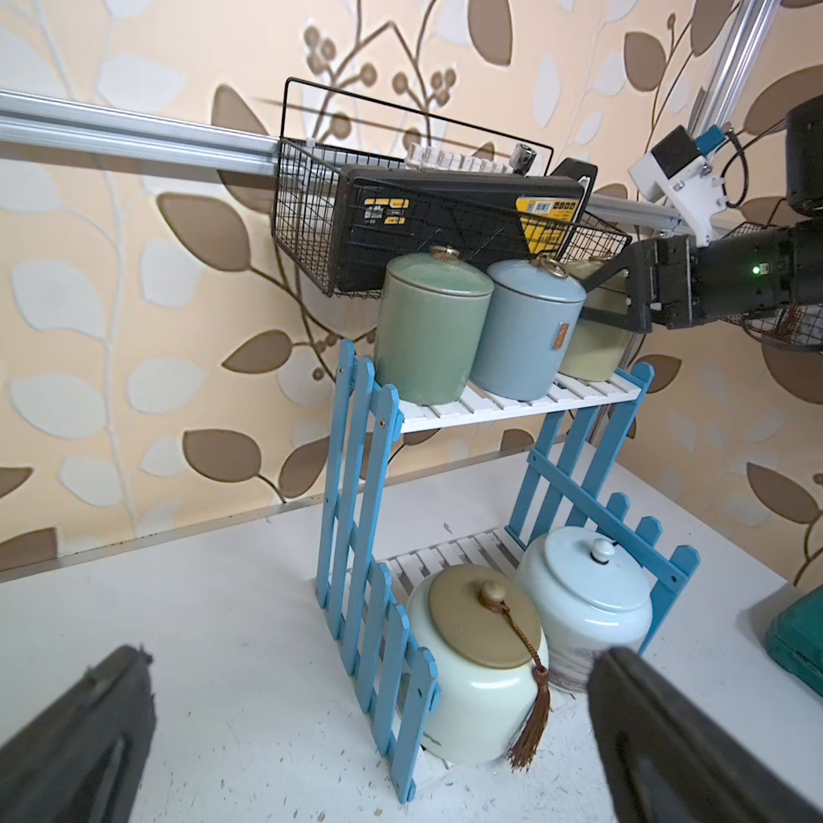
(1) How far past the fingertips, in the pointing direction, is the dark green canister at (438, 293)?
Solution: 244mm
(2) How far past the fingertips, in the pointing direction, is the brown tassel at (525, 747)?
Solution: 157mm
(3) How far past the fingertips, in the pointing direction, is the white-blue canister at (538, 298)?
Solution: 277mm
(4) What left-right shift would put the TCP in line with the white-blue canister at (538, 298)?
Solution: right by 121mm
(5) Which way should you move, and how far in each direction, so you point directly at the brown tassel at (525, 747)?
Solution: right by 123mm, down by 316mm
